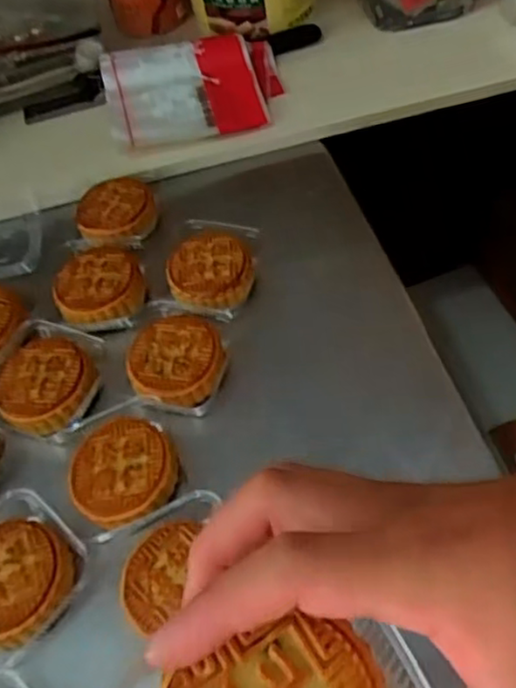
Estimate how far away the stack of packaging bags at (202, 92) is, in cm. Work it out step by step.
Edges: (106, 103), (278, 78)
True span: about 17.0 cm
Apparent span = sqrt((278 - 106)^2 + (103 - 78)^2) = 174 px
Focal length: about 670 px
Distance = focal length * true span / apparent span = 670 * 17.0 / 174 = 65.5 cm
